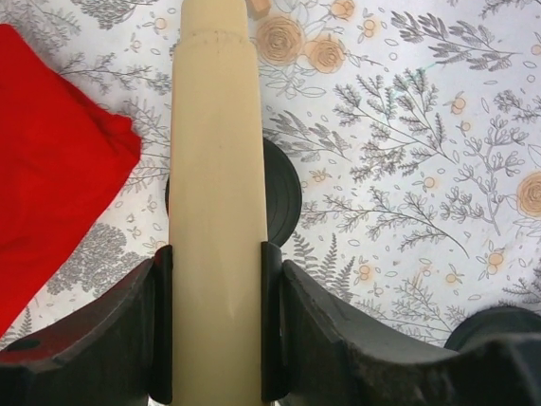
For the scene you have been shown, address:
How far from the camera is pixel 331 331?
82 millimetres

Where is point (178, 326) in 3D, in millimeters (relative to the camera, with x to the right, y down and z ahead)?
(-26, 35, 114)

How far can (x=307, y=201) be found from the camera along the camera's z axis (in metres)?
0.363

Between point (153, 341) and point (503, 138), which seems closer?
point (153, 341)

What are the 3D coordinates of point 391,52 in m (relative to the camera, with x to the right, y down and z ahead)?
(0.098, -0.124, 0.355)

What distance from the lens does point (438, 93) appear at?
14.28 inches

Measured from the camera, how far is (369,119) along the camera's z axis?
0.359m

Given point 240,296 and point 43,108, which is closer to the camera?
point 240,296

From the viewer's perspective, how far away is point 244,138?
131mm

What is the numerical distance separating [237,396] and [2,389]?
75 millimetres

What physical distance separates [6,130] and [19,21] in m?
0.096

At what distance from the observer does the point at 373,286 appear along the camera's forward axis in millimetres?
378

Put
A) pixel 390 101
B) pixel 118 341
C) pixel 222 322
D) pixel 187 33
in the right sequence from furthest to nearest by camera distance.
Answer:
pixel 390 101 → pixel 187 33 → pixel 222 322 → pixel 118 341

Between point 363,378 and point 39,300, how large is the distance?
37.2 cm

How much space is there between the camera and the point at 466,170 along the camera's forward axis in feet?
1.226

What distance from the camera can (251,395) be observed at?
11.1 centimetres

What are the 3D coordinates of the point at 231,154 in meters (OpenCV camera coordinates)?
(-0.012, -0.015, 0.127)

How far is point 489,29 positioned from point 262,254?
33.6 cm

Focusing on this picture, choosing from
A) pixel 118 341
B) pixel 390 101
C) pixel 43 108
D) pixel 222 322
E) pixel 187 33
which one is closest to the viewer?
pixel 118 341

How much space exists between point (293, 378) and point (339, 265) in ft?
0.865

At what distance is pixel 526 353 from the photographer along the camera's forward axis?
0.116ft

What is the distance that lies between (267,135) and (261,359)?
25.8 cm
